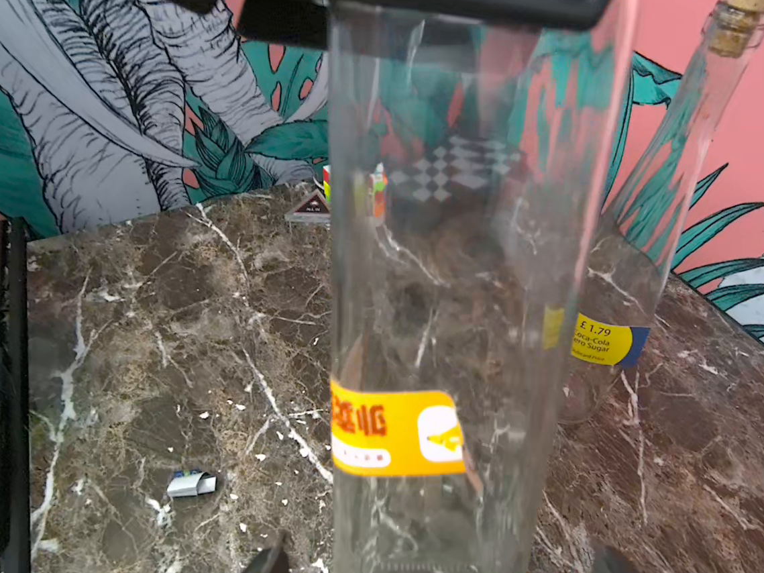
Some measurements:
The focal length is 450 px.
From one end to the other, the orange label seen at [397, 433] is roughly 0.028 m.
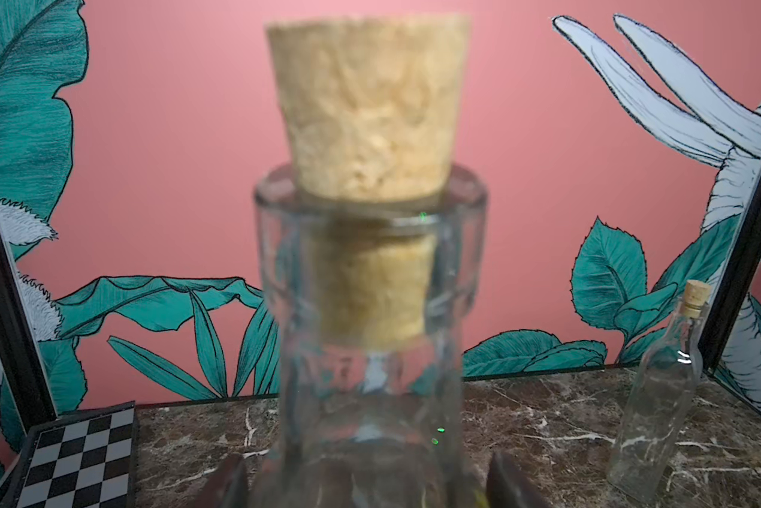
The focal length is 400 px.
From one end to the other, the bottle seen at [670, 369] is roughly 0.275 m.
